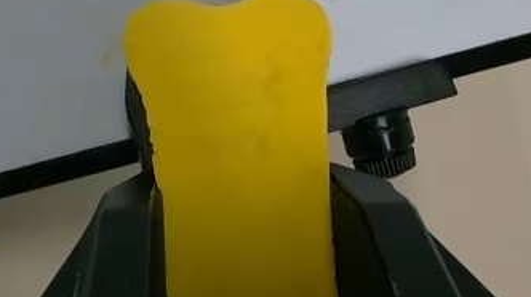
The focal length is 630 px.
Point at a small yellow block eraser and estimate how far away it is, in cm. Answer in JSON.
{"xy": [229, 79], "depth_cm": 8.8}
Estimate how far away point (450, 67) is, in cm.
11.0
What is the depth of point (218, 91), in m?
0.09
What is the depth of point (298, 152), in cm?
8.7
